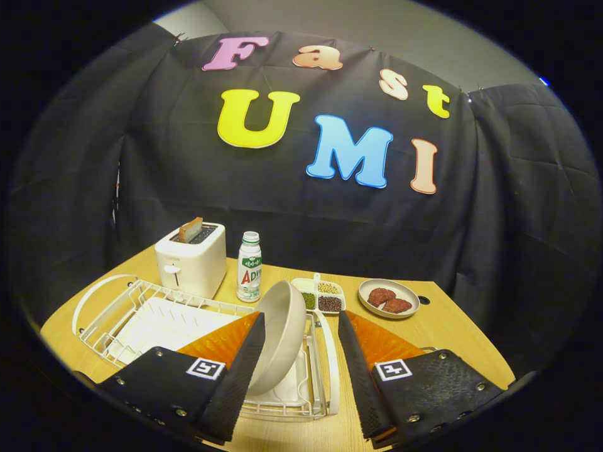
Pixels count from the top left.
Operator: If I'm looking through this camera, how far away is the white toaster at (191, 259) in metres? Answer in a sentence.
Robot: Its depth is about 0.371 m.
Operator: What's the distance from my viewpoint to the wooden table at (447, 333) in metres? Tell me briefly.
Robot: Maybe 0.395 m.
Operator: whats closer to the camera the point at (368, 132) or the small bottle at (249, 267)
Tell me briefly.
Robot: The small bottle at (249, 267).
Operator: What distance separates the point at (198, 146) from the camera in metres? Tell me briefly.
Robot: About 0.698 m from the camera.
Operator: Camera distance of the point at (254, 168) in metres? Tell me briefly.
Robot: Close to 0.760 m.
